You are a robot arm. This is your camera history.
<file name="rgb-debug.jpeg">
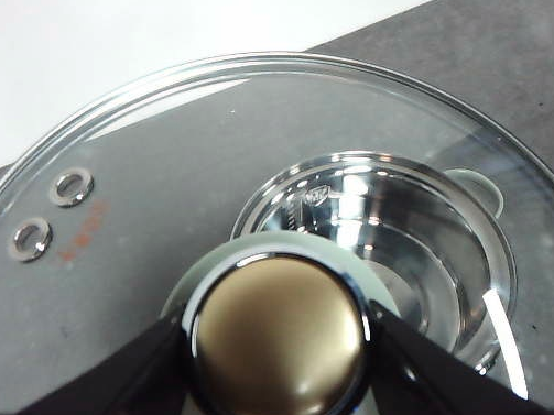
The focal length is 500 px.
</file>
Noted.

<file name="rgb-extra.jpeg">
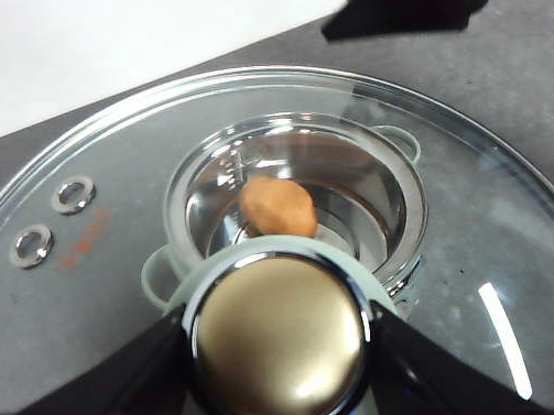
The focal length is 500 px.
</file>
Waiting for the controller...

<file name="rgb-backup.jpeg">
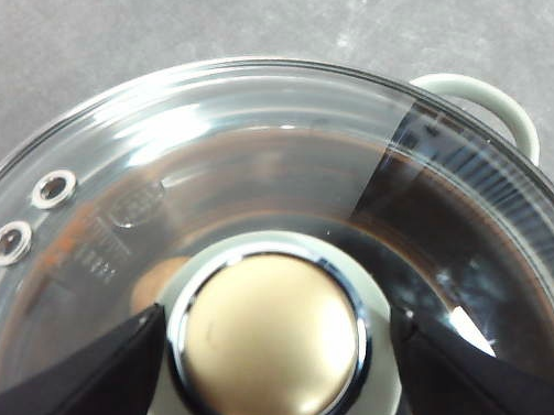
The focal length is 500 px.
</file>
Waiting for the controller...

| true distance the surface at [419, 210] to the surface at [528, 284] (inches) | 2 |
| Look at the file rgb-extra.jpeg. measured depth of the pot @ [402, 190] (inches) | 19 |
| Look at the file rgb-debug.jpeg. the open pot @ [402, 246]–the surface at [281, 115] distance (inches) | 12 |
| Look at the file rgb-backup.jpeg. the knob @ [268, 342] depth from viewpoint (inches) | 5 |
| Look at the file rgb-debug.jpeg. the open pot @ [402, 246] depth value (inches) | 20 |
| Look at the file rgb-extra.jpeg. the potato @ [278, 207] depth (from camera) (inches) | 18 |
